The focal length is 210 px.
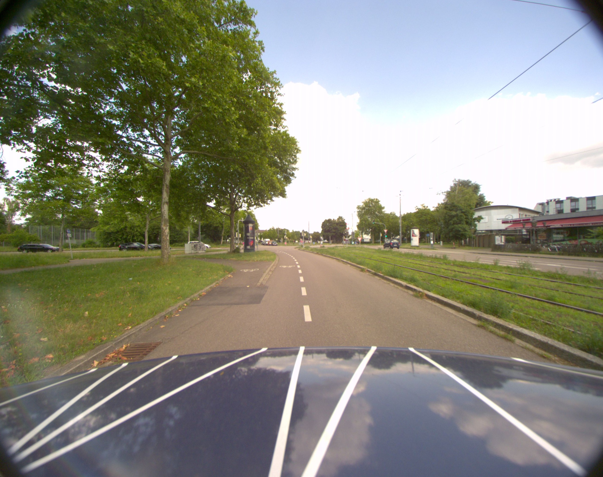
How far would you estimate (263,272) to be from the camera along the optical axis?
10.6 meters

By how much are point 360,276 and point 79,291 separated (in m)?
9.45

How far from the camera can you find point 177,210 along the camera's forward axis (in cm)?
2201

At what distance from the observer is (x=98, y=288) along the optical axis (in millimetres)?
6318

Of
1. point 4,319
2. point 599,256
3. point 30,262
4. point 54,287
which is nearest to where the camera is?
point 4,319

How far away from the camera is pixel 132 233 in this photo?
49673mm

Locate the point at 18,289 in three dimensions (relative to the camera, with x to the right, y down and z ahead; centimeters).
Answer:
(-895, 154, 668)

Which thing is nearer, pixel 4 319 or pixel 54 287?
pixel 4 319

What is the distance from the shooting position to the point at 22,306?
192 inches

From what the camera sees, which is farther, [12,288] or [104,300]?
[12,288]

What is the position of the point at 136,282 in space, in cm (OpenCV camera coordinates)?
(-576, 144, 733)

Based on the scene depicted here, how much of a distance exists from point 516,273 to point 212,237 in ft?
224

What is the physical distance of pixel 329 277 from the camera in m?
9.16

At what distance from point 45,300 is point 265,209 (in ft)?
52.3

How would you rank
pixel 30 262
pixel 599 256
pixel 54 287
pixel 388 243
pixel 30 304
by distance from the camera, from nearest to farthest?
1. pixel 30 304
2. pixel 54 287
3. pixel 30 262
4. pixel 599 256
5. pixel 388 243

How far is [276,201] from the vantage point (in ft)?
59.7

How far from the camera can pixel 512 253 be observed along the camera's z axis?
75.7ft

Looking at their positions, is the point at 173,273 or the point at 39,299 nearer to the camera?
the point at 39,299

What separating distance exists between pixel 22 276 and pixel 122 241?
57.9 meters

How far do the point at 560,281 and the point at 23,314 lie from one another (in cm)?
1564

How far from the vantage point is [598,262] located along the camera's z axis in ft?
49.3

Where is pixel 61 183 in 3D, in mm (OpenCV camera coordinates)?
(-30336, -7171, 26595)

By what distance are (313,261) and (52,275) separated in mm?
13396
